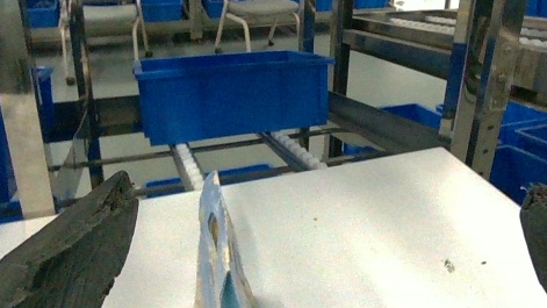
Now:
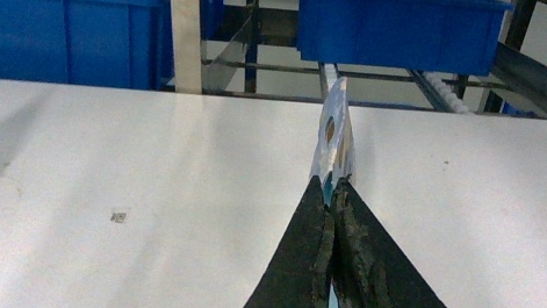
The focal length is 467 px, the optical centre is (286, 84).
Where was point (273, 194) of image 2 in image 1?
[161, 302]
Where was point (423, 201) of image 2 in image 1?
[305, 263]
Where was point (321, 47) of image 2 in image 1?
[169, 129]
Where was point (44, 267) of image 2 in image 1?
out of view
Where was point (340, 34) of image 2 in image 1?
[186, 112]
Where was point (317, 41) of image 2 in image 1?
[164, 124]
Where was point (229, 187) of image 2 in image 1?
out of view
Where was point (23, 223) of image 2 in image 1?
out of view
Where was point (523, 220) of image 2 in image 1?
[389, 253]
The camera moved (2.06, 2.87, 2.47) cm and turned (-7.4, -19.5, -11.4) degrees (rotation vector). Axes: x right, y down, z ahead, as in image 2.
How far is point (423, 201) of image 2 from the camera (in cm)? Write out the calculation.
Same point in image 1: (305, 263)
Lens distortion: small
Without the rotation = (305, 263) rotated by (7.4, 19.5, 11.4) degrees = (436, 221)
Disparity in y = 221 - 201 = 20 px
Pixels from centre = 221 - 84 = 137 px
Depth = (focal length * move down - pixels from centre * move ahead) / disparity = (467 * 2.87 - 137 * 2.47) / 20 = (1340.29 - 338.39) / 20 = 1001.9 / 20 = 50.1 cm
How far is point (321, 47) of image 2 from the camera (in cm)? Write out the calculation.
Same point in image 1: (169, 129)
Lens distortion: small
Without the rotation = (169, 129) rotated by (7.4, 19.5, 11.4) degrees = (329, 60)
Disparity in y = 60 - 47 = 13 px
Pixels from centre = 60 - 84 = -24 px
Depth = (focal length * move down - pixels from centre * move ahead) / disparity = (467 * 2.87 - (-24) * 2.47) / 13 = (1340.29 - (-59.28)) / 13 = 1399.57 / 13 = 107.7 cm
